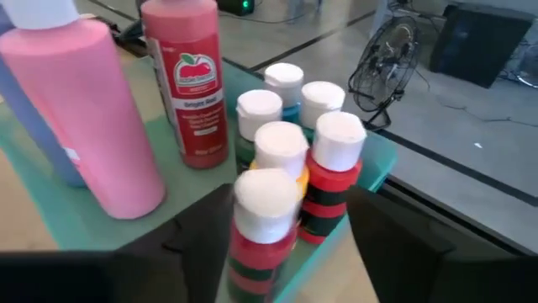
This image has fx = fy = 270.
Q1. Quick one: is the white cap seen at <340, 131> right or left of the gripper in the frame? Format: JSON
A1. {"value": "right"}

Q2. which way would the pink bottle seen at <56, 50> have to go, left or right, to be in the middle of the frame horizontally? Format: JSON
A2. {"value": "right"}

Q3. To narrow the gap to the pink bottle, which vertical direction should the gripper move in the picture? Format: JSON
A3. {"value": "up"}

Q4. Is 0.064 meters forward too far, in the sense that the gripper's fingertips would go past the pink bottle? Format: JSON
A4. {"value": true}

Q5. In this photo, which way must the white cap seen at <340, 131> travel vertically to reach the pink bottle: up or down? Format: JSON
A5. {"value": "up"}

